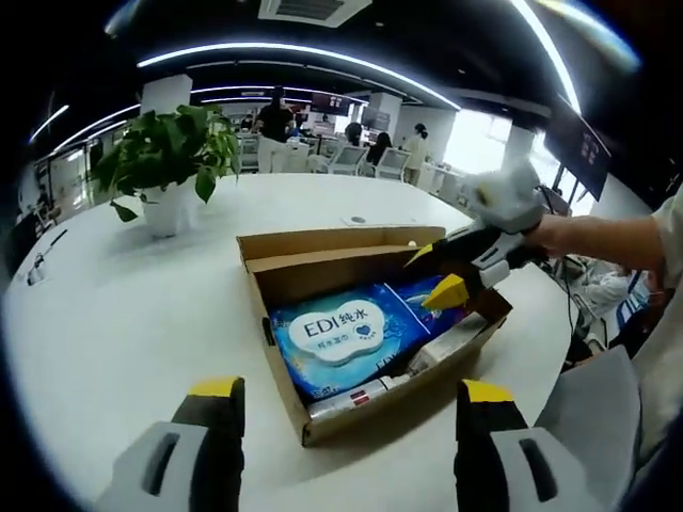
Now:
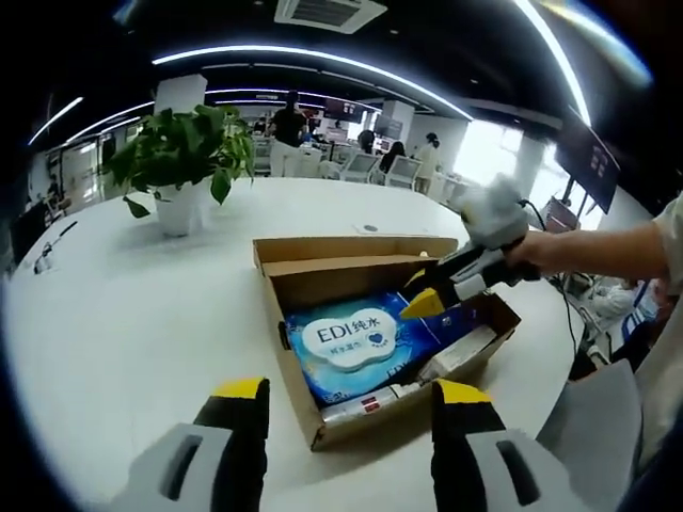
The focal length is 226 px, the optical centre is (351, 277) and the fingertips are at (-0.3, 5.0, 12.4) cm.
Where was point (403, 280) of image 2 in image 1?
[394, 270]
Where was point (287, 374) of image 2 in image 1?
[276, 371]
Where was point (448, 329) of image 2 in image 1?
[438, 318]
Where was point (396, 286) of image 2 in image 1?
[383, 276]
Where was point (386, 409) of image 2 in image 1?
[375, 401]
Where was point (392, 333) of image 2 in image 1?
[380, 325]
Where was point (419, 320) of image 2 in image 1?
[408, 310]
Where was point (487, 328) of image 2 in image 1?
[477, 316]
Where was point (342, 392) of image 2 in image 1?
[330, 386]
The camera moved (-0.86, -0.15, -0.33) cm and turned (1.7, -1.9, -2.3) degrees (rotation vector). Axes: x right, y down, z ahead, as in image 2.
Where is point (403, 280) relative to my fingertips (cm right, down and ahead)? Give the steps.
Same point in image 1: (394, 270)
Lens distortion: small
With the camera's turn undone = (394, 270) rotated by (-1.7, 1.9, 2.3) degrees = (402, 279)
Disparity in x = 402 − 403 = -1 px, too small to triangulate
Estimated depth ≈ 31.1 cm
Right of the camera = (x − centre x) × depth / focal length = (403 − 351) × 31.1 / 226 = 7.2 cm
Down from the camera = (y − centre y) × depth / focal length = (280 − 277) × 31.1 / 226 = 0.4 cm
From the fingertips = (right, down, depth) − fingertips = (7.2, 0.4, 31.1) − (-0.3, 5.0, 12.4) = (7.5, -4.6, 18.7) cm
Between the fingers? no
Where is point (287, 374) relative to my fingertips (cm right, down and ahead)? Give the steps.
Same point in image 1: (276, 371)
Lens distortion: small
With the camera's turn undone = (276, 371) rotated by (-1.7, 1.9, 2.3) degrees = (280, 375)
Disparity in x = 280 − 287 = -7 px, too small to triangulate
Estimated depth ≈ 18.6 cm
Right of the camera ≈ -5.8 cm
Down from the camera ≈ 8.9 cm
From the fingertips = (right, down, depth) − fingertips = (-5.8, 8.9, 18.6) − (-0.3, 5.0, 12.4) = (-5.5, 3.9, 6.2) cm
Between the fingers? no
